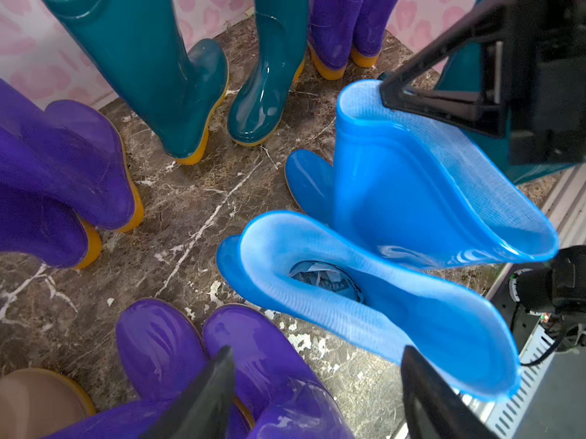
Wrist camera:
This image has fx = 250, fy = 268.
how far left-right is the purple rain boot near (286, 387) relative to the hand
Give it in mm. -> left 34 mm
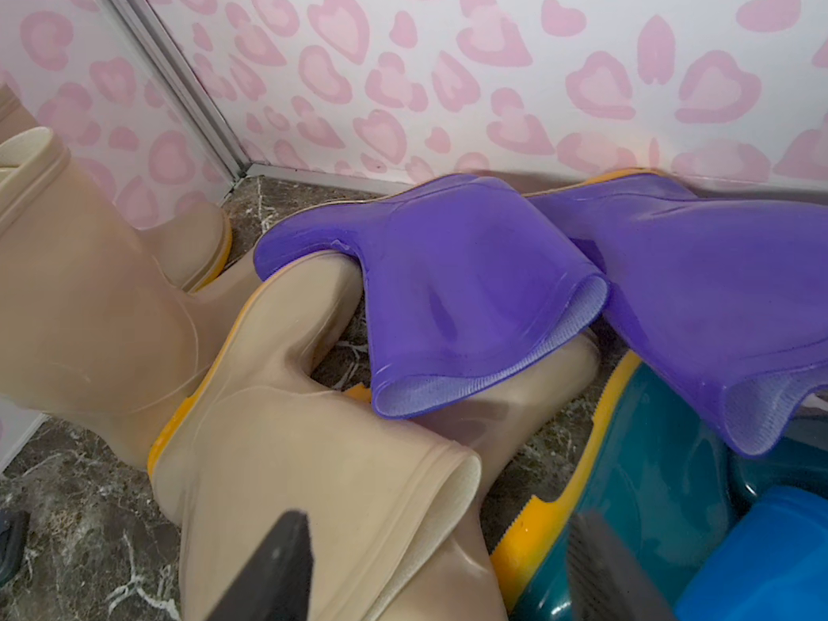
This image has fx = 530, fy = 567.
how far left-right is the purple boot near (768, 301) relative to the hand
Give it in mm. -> right 177 mm
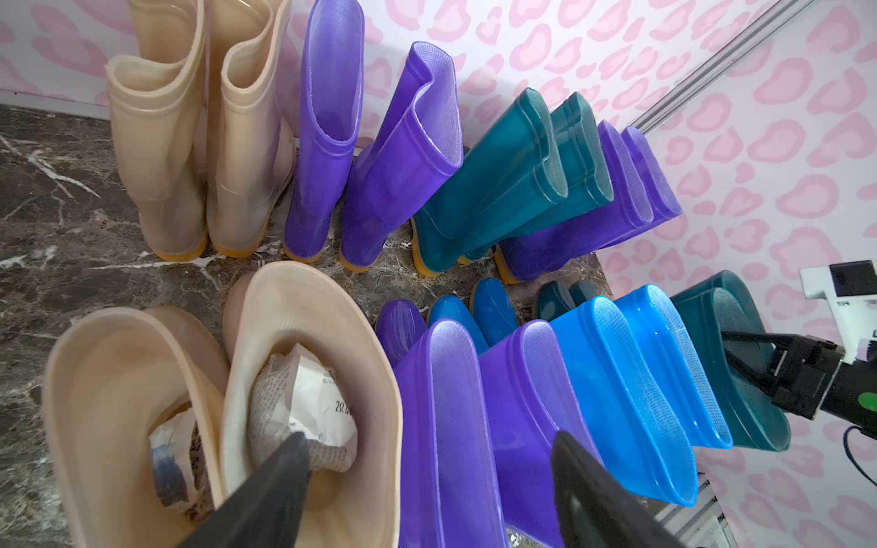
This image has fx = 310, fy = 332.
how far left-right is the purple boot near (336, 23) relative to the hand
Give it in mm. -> left 79 mm
